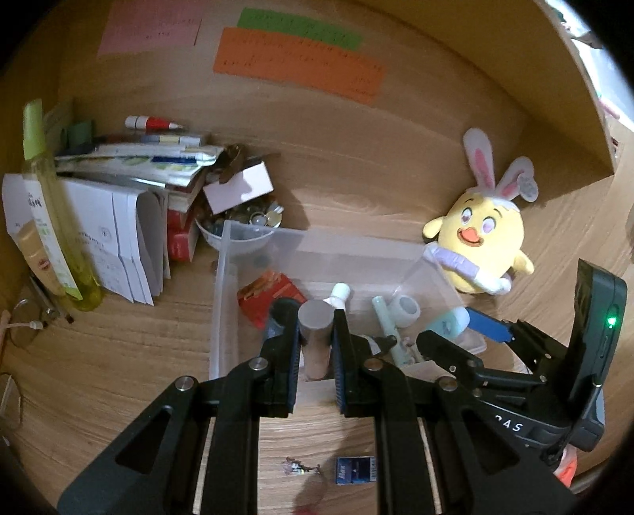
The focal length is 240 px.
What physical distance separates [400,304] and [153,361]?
0.927 feet

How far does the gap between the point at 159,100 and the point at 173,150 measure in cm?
11.4

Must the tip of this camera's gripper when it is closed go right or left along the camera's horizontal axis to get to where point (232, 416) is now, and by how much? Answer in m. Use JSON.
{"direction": "left", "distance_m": 0.022}

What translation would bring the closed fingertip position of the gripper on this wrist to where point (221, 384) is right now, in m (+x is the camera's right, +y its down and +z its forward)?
(-0.033, 0.011, -0.057)

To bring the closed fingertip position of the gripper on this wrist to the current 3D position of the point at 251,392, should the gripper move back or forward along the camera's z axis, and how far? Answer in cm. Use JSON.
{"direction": "back", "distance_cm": 6.6}

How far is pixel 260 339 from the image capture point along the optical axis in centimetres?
22.8

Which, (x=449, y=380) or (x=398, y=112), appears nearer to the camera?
(x=449, y=380)

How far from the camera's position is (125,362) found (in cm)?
15.9

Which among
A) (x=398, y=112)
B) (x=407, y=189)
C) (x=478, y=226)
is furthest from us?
(x=407, y=189)

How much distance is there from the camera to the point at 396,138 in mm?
311

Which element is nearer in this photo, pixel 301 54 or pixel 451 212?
pixel 301 54

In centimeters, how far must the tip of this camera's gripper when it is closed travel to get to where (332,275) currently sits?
17.9

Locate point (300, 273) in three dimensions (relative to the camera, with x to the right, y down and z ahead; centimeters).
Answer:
(-2.0, 2.2, 29.6)

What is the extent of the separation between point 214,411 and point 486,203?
41.3 centimetres

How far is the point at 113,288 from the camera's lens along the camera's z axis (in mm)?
197

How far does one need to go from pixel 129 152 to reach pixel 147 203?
66 millimetres

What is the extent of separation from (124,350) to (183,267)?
0.417 feet

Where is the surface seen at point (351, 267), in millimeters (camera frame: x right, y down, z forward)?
(44, 15, 304)

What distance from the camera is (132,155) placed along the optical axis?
16.4cm

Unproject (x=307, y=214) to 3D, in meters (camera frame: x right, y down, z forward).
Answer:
(-0.014, -0.065, 0.374)

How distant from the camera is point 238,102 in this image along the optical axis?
0.791 feet

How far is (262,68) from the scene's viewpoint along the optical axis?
21.8 centimetres

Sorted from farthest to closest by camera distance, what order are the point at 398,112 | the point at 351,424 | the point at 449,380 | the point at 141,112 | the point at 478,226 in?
the point at 478,226, the point at 398,112, the point at 141,112, the point at 351,424, the point at 449,380

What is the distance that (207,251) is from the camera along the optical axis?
0.295 meters

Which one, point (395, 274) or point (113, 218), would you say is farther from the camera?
point (395, 274)

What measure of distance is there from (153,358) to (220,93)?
29.8 centimetres

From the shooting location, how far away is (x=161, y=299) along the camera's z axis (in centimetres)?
22.5
